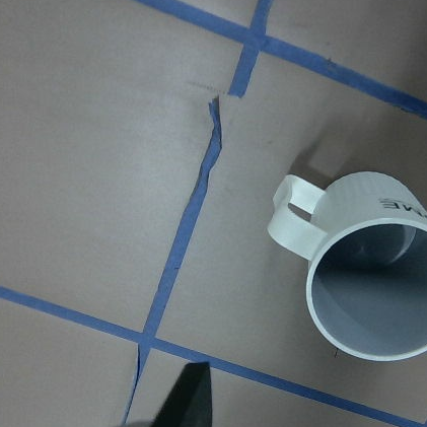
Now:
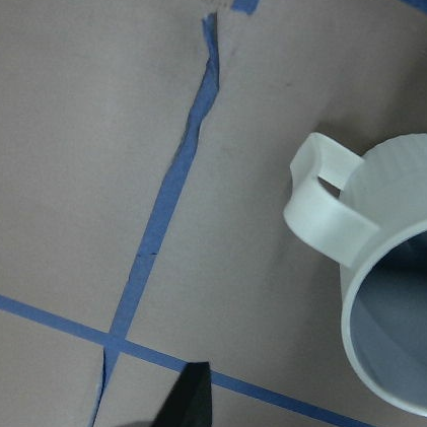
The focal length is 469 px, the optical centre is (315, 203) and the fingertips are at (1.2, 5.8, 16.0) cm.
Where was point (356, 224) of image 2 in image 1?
[313, 232]
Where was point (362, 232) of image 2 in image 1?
[317, 237]
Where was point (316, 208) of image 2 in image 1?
[287, 224]
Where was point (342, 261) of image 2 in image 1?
[305, 257]
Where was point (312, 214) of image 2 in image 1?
[285, 228]
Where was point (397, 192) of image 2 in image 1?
[342, 207]
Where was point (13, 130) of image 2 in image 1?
[76, 183]
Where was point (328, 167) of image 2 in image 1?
[298, 198]
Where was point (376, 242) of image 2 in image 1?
[324, 242]
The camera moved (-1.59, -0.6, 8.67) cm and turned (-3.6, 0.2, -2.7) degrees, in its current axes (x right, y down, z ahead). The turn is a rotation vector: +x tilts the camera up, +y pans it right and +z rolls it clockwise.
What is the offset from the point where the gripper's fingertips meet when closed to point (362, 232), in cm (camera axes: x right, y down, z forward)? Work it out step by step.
Same point in image 1: (317, 237)
Lens distortion: small
With the camera's turn undone = (317, 237) rotated by (3.6, -0.2, 2.7) degrees = (314, 208)
Disparity in x = 314 − 362 = -48 px
Pixels from centre = 314 − 315 = -1 px
Depth = (focal length × move right − pixels from centre × move ahead) ÷ disparity = (469 × (-1.59) − (-1) × 8.67) ÷ (-48) = (-745.71 − (-8.67)) ÷ (-48) = -737.04 ÷ (-48) = 15.4 cm
Right of the camera = (x − centre x) × depth ÷ focal length = (362 − 315) × 15.4 ÷ 469 = 1.5 cm
Down from the camera = (y − centre y) × depth ÷ focal length = (232 − 203) × 15.4 ÷ 469 = 1.0 cm
From the fingertips = (right, down, depth) − fingertips = (1.5, 1.0, 15.4) − (1.2, 5.8, 16.0) = (0.3, -4.8, -0.6) cm
Between the fingers? no
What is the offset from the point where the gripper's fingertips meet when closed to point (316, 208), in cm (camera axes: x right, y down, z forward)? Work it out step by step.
Same point in image 1: (287, 224)
Lens distortion: small
With the camera's turn undone = (287, 224) rotated by (3.6, -0.2, 2.7) degrees = (285, 193)
Disparity in x = 285 − 316 = -31 px
Pixels from centre = 285 − 315 = -30 px
Depth = (focal length × move right − pixels from centre × move ahead) ÷ disparity = (469 × (-1.59) − (-30) × 8.67) ÷ (-31) = (-745.71 − (-260.1)) ÷ (-31) = -485.61 ÷ (-31) = 15.7 cm
Right of the camera = (x − centre x) × depth ÷ focal length = (316 − 315) × 15.7 ÷ 469 = 0.0 cm
Down from the camera = (y − centre y) × depth ÷ focal length = (208 − 203) × 15.7 ÷ 469 = 0.2 cm
From the fingertips = (right, down, depth) − fingertips = (0.0, 0.2, 15.7) − (1.2, 5.8, 16.0) = (-1.2, -5.6, -0.3) cm
Between the fingers? no
